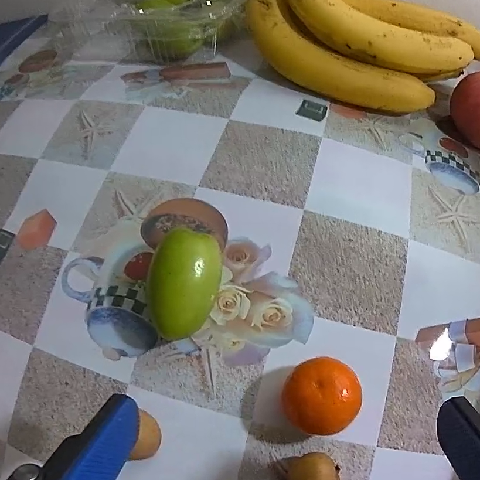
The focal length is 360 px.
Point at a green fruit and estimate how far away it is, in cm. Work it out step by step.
Location: (183, 284)
Endpoints: (167, 338), (196, 232)
Apparent size = sqrt((196 - 167)^2 + (338 - 232)^2) = 110 px
Physical size: about 5.2 cm
Depth = focal length * physical size / apparent size = 360 * 5.2 / 110 = 17.0 cm
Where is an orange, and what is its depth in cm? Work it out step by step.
Location: (323, 395)
Endpoints: (300, 429), (343, 363)
Apparent size = sqrt((343 - 300)^2 + (429 - 363)^2) = 79 px
Physical size: about 3.5 cm
Depth = focal length * physical size / apparent size = 360 * 3.5 / 79 = 15.9 cm
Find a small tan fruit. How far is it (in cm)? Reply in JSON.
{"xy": [313, 475], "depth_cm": 14.4}
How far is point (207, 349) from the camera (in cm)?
18.3
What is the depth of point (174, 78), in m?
0.25
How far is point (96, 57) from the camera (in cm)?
26.0
